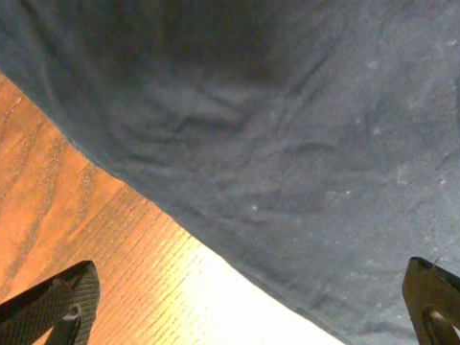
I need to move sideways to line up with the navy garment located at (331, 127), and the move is 4.7cm to the right.
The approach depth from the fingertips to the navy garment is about 10.3cm.
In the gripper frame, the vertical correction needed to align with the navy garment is 1.9cm up.
